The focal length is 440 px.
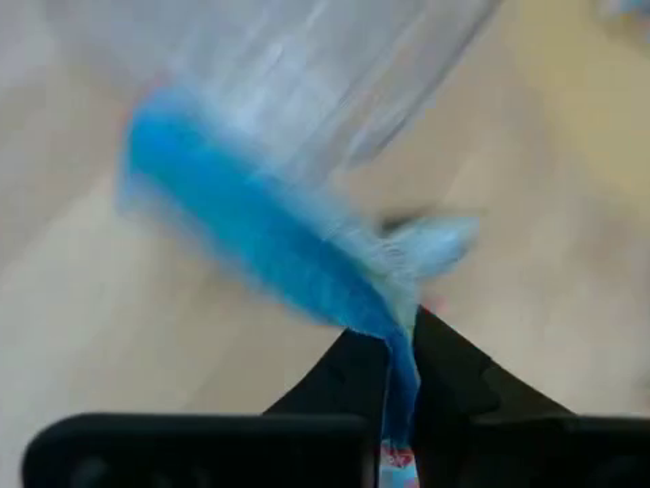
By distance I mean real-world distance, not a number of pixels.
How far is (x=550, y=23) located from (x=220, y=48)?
0.929 ft

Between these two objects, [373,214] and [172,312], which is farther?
[373,214]

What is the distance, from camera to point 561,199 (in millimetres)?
312

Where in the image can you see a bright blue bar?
(245, 222)

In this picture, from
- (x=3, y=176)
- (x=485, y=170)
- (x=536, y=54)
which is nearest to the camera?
(x=3, y=176)

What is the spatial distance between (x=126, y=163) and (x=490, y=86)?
25.1cm

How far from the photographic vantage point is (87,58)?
0.21 m

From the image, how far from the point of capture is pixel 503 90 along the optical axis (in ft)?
1.05

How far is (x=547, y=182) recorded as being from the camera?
31.2cm

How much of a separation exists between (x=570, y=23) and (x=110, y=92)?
0.37 m

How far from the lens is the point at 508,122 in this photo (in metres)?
0.31

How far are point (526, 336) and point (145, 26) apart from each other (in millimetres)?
280

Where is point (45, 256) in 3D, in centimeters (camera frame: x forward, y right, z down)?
(18.5, -11.8, 0.5)

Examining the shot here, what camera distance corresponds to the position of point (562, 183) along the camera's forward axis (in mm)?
317

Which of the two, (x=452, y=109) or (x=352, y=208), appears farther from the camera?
(x=452, y=109)

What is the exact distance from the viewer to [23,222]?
0.608 ft

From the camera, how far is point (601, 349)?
0.29 meters

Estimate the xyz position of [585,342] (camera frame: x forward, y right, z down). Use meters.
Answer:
(0.286, 0.173, 0.065)
